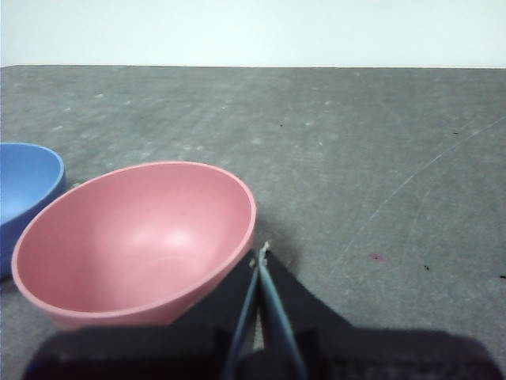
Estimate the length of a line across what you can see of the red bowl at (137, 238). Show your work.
Actual size ≈ 14.3 cm
Opposite edges: (14, 248), (251, 240)
Apparent size = √((251 - 14)² + (248 - 240)²) = 237 px
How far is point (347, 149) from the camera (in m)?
0.442
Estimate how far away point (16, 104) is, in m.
0.659
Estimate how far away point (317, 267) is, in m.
0.286
